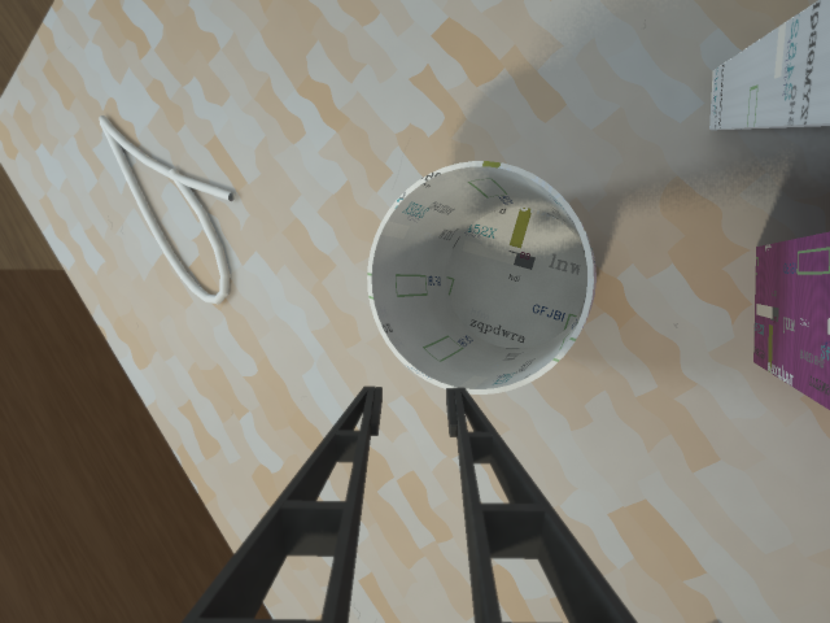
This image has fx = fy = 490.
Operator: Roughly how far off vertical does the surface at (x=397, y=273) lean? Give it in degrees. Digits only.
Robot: 1
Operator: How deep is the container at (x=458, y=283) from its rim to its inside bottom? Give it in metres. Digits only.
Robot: 0.076
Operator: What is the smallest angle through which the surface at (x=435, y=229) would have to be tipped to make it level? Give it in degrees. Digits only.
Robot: 87
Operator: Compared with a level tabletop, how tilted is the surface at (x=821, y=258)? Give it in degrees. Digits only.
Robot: 90
